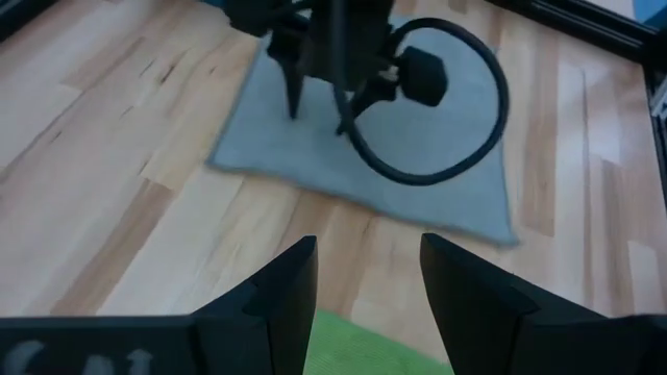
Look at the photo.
Please report the distance between the lens and pixel x=589, y=149.
The depth of pixel x=589, y=149 is 41.4 centimeters.
which one closer to camera, pixel x=27, y=128 or pixel x=624, y=285?
Out of pixel x=27, y=128 and pixel x=624, y=285, closest to the camera is pixel x=27, y=128.
What's the camera's distance to pixel x=399, y=305?
Pixel x=399, y=305 lies at roughly 28.4 centimeters from the camera.
Pixel x=343, y=309: less than 40 centimeters from camera?
yep
What's the camera depth reading for pixel x=260, y=225?
The estimated depth of pixel x=260, y=225 from the camera is 29.2 centimeters.
